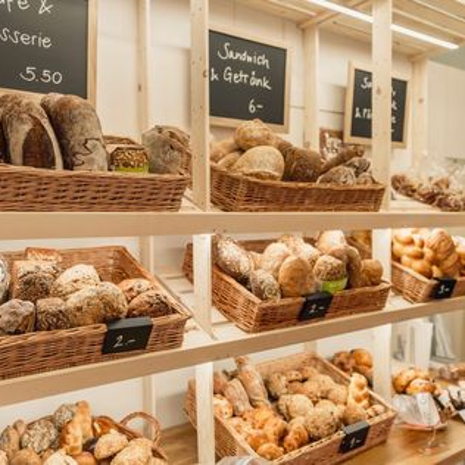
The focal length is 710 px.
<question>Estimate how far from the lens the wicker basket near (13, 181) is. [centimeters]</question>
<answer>The wicker basket near (13, 181) appears at a camera distance of 126.4 cm.</answer>
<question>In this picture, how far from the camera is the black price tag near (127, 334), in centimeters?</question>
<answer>In this image, the depth of the black price tag near (127, 334) is roughly 139.0 cm.</answer>
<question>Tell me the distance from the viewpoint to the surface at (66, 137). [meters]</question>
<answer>In this image, the depth of the surface at (66, 137) is roughly 1.363 m.</answer>
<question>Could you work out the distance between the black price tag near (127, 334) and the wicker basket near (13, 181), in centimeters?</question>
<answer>The straight-line distance between the black price tag near (127, 334) and the wicker basket near (13, 181) is 37.1 cm.</answer>
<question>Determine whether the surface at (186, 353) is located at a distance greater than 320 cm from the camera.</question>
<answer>No</answer>
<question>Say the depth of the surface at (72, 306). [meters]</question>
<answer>The surface at (72, 306) lies at roughly 1.352 m from the camera.</answer>
